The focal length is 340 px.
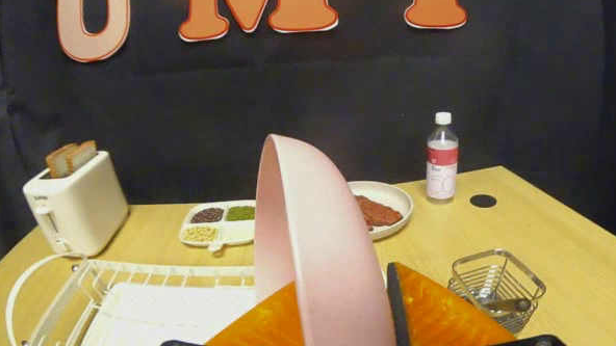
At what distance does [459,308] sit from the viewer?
9.8cm

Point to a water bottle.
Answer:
(442, 157)

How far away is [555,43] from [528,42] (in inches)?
3.39

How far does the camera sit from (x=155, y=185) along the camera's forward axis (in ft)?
2.57

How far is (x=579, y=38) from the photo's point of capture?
0.60 m

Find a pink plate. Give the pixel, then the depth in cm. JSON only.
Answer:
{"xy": [322, 259], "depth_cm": 9.6}

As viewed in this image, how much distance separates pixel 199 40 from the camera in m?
0.65

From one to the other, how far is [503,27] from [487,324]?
79.9 centimetres

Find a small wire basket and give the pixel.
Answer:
(496, 285)

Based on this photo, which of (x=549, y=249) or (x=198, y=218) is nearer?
(x=549, y=249)

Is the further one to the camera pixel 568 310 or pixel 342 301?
pixel 568 310

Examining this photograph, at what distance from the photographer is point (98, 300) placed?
1.298ft

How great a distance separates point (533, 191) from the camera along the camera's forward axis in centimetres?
59.7

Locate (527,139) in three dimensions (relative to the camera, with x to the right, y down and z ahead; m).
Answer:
(0.552, -0.081, 0.734)

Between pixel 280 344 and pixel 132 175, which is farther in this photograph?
pixel 132 175

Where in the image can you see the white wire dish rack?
[119, 316]

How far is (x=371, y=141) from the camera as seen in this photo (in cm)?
73.8

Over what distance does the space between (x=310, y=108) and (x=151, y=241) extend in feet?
1.47

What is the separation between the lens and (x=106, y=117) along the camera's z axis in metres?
0.72

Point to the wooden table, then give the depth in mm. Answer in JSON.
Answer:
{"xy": [597, 280], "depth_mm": 313}

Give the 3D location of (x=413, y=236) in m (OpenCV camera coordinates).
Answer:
(0.169, 0.124, 0.534)

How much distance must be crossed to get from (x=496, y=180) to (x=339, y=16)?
53.9 centimetres

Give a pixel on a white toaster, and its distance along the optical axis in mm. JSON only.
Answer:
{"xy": [75, 204], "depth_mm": 470}
